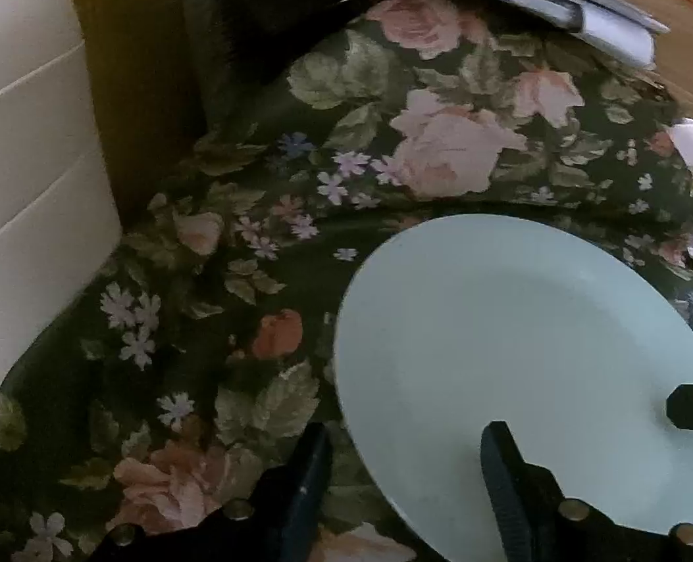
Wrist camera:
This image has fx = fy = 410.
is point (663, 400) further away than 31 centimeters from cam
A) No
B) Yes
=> A) No
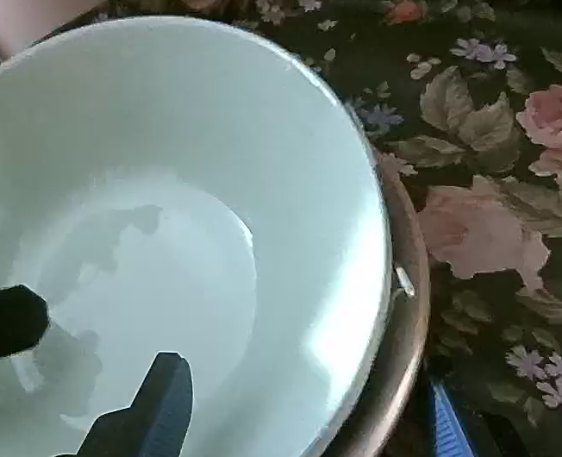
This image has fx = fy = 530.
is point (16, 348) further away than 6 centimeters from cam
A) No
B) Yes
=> B) Yes
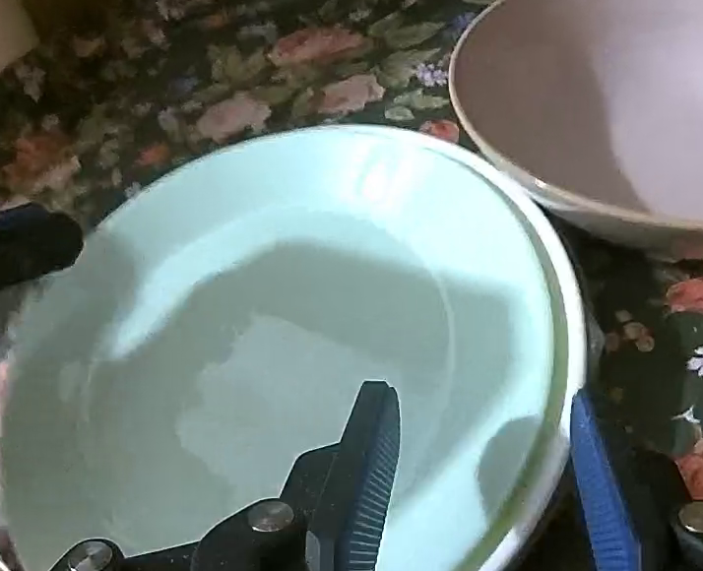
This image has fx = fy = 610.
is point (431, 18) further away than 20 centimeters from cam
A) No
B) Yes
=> B) Yes
